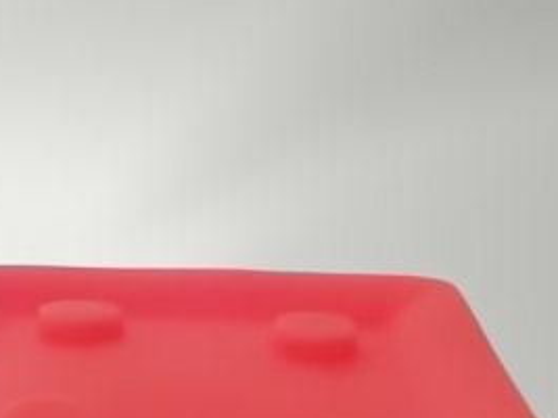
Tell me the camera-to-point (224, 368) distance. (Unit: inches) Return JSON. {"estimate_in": 3.4}
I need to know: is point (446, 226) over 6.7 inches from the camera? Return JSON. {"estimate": true}
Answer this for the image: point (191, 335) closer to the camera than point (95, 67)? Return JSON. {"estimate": true}
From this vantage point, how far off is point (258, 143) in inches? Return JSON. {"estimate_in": 9.7}
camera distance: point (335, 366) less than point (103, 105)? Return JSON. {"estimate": true}
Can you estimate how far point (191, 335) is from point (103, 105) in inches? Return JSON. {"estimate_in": 6.2}
